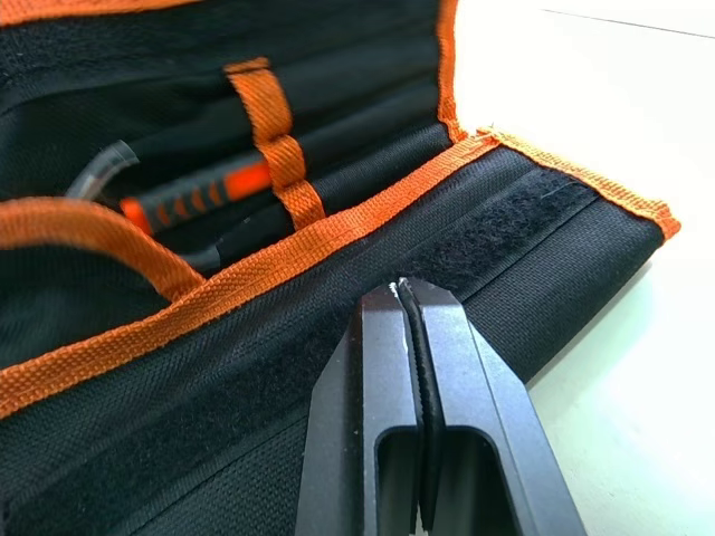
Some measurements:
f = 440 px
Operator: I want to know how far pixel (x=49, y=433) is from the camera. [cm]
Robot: 8.8 centimeters.
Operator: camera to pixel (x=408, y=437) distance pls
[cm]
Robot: 5.9 centimeters.
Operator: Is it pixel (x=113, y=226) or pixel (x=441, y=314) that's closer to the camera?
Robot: Pixel (x=441, y=314).
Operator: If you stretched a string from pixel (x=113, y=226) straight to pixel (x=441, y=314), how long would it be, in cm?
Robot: 7.6 centimeters.
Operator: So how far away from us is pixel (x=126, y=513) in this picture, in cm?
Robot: 8.1 centimeters.
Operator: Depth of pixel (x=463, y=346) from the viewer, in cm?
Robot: 6.9 centimeters.
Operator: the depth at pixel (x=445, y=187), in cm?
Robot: 13.6 centimeters.
